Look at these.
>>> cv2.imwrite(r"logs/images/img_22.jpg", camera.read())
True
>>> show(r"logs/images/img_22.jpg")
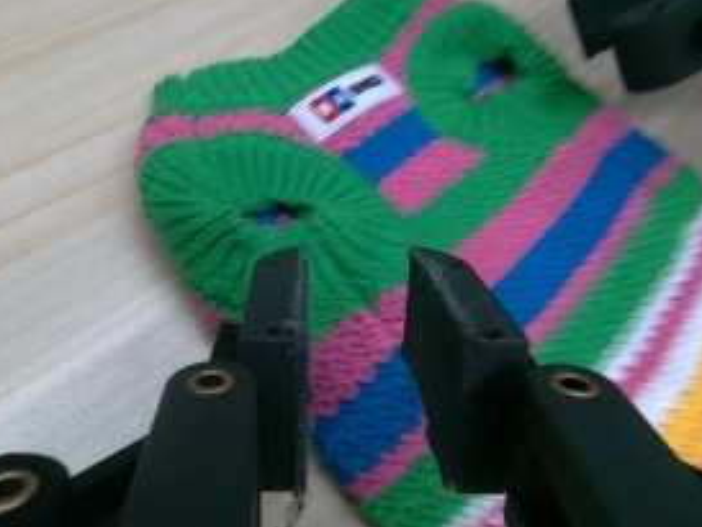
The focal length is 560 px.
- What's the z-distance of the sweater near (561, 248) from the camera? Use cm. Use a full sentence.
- The range from the camera to the sweater near (561, 248) is 16.5cm.
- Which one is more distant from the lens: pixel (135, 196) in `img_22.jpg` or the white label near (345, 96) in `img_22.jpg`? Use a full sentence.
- Of pixel (135, 196) in `img_22.jpg` and the white label near (345, 96) in `img_22.jpg`, the camera is farther from the white label near (345, 96) in `img_22.jpg`.
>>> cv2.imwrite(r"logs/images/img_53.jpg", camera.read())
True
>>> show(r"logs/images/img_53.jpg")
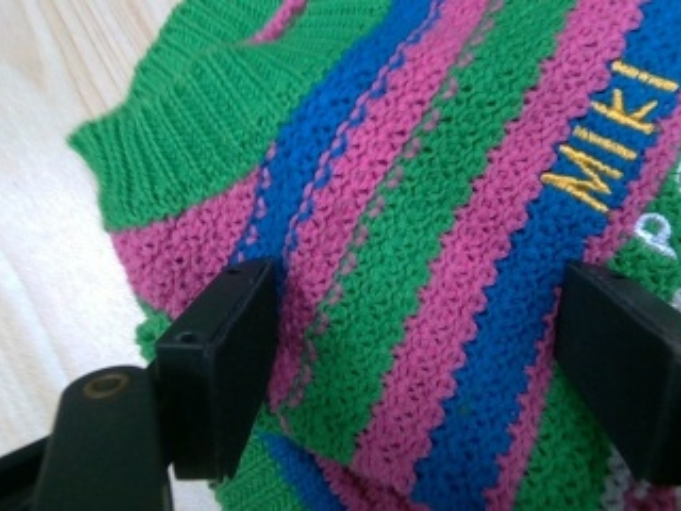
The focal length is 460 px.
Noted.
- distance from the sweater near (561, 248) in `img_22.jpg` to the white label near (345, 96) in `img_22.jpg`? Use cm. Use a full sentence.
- A straight line from the sweater near (561, 248) in `img_22.jpg` to the white label near (345, 96) in `img_22.jpg` would be 7.8cm long.
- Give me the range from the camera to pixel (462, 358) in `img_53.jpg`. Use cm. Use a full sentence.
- The image puts pixel (462, 358) in `img_53.jpg` at a depth of 8.5cm.
